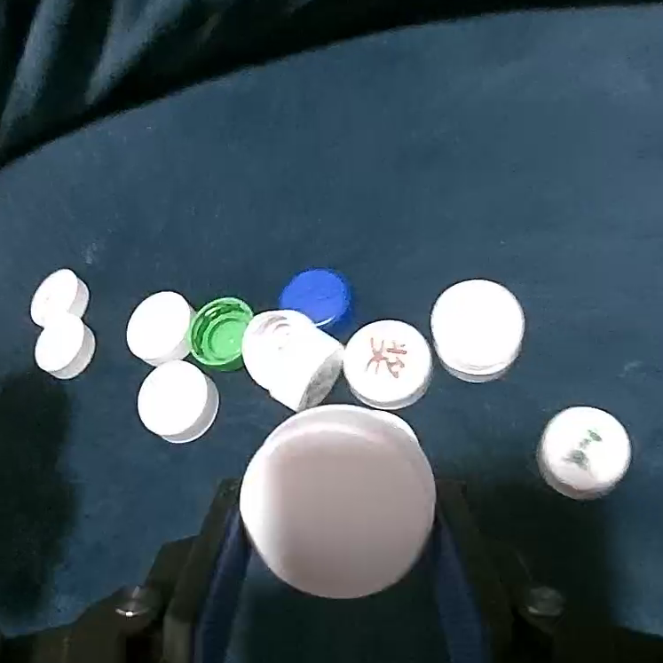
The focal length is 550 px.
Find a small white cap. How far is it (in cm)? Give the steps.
Location: (178, 401)
Edges: (153, 432), (202, 372)
Apparent size = √((202 − 153)² + (432 − 372)²) = 77 px
Real size ≈ 3.2 cm
Distance = focal length × real size / apparent size = 550 × 3.2 / 77 = 22.9 cm
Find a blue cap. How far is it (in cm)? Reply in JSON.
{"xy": [317, 293], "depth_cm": 22.0}
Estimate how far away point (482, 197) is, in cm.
23.4
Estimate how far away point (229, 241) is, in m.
0.26
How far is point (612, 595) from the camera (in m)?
0.16
